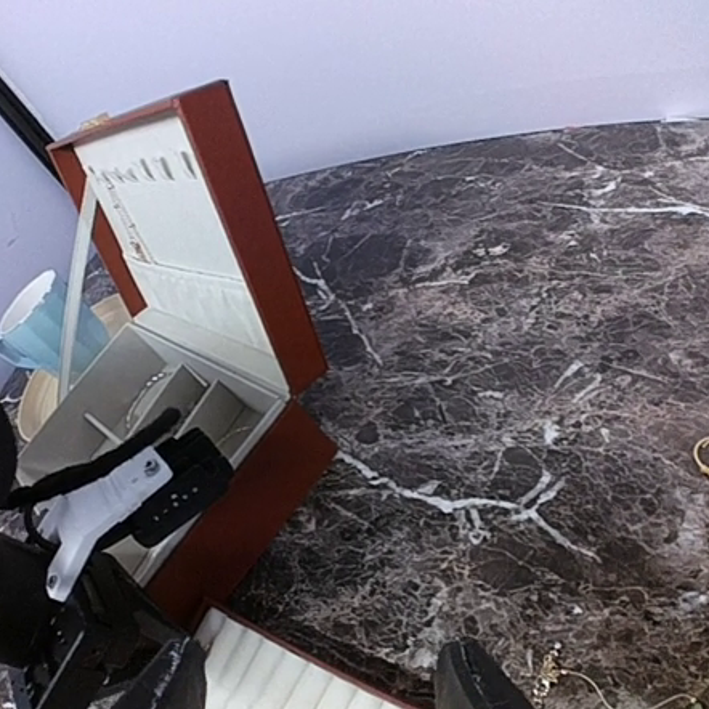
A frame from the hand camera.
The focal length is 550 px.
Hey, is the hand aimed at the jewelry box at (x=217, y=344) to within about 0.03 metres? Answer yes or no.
No.
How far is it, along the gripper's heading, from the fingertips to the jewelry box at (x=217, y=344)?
28.6 centimetres.
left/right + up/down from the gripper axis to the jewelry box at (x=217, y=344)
7.1 centimetres to the left, then 4.8 centimetres down.
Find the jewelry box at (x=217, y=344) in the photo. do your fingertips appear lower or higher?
Lower.
